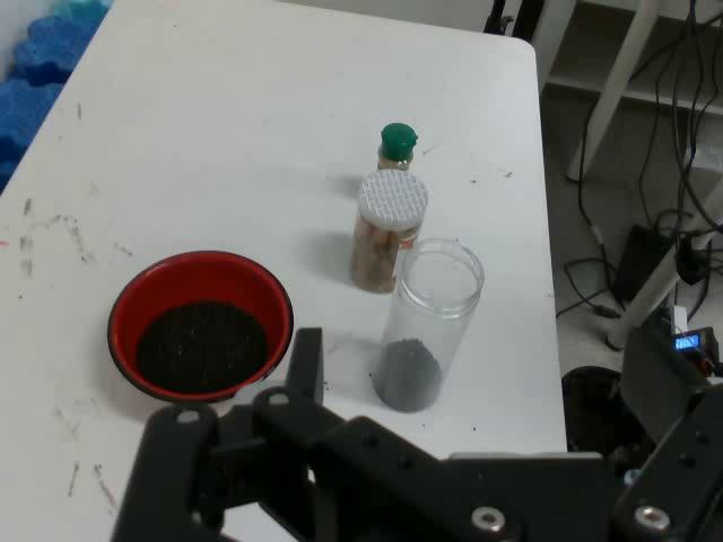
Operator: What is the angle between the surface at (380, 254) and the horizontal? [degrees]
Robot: 85
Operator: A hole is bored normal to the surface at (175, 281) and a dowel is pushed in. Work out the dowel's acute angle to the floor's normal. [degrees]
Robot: 71
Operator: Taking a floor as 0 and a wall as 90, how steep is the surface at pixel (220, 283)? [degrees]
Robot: 67
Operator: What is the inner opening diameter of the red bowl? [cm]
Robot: 14.3
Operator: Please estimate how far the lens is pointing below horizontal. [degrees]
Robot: 53
